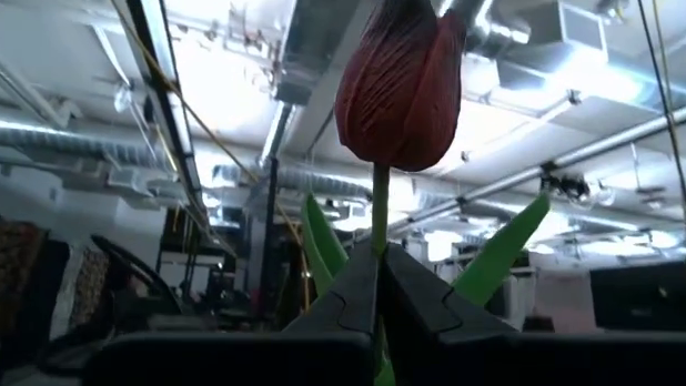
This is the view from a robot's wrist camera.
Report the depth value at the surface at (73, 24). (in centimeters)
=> 276.6 centimeters
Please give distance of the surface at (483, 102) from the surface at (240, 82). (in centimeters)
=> 228.5 centimeters
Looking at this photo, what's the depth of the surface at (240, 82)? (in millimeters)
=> 3168 millimeters
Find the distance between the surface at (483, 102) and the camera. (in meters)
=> 3.486 meters
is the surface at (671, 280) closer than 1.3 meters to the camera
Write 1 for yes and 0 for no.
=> 0
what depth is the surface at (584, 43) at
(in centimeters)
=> 220.0 centimeters
